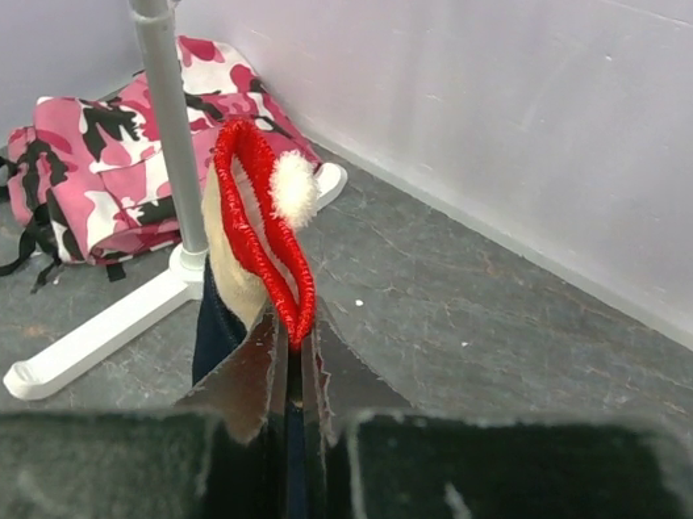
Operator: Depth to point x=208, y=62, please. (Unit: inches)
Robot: Approx. 27.6 inches.
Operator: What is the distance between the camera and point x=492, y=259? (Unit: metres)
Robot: Approx. 0.564 metres.
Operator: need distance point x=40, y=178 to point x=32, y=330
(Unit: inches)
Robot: Approx. 7.4 inches.
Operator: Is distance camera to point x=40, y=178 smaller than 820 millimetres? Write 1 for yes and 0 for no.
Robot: 1
